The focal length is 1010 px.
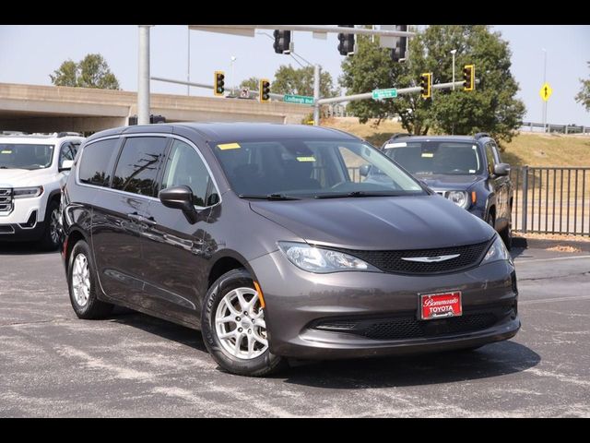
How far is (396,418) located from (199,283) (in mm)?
2145

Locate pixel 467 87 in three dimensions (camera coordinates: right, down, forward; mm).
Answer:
(7148, -5547, 41812)

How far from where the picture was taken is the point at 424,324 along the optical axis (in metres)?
6.41

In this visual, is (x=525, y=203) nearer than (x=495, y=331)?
No

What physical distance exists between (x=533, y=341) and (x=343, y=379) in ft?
7.11

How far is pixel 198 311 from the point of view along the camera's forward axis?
287 inches

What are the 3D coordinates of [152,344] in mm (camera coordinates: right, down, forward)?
(-1147, 991, 8141)

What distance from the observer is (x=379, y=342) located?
6340 millimetres

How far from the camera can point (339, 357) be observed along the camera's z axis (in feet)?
20.8

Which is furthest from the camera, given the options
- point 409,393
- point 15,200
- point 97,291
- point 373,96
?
point 373,96

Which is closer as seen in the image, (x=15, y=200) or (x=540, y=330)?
(x=540, y=330)

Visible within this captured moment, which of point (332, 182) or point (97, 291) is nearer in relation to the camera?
point (332, 182)

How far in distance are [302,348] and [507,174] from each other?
8.92m

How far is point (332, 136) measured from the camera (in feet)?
27.1

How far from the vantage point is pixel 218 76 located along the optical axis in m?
43.2

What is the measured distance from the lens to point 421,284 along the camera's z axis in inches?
249

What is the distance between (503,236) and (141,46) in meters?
11.0

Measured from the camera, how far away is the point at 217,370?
23.2 feet

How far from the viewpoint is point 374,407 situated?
5.91 m

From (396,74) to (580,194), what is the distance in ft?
80.5

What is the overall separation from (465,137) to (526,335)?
7.20m

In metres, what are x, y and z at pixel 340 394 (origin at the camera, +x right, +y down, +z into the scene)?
(0.28, 1.07, 6.28)

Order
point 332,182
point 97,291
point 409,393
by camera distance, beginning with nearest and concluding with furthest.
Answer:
point 409,393 → point 332,182 → point 97,291
